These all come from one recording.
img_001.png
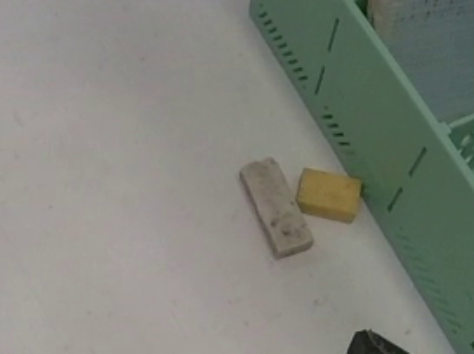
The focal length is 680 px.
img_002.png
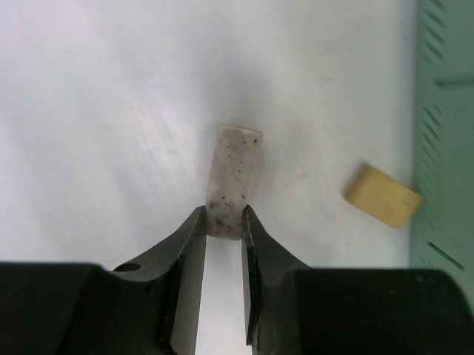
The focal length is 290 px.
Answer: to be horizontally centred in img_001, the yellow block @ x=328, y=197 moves left.
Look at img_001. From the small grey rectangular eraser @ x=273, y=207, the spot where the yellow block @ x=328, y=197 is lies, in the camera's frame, 3.0 cm right, 0.6 cm up and 0.2 cm forward.
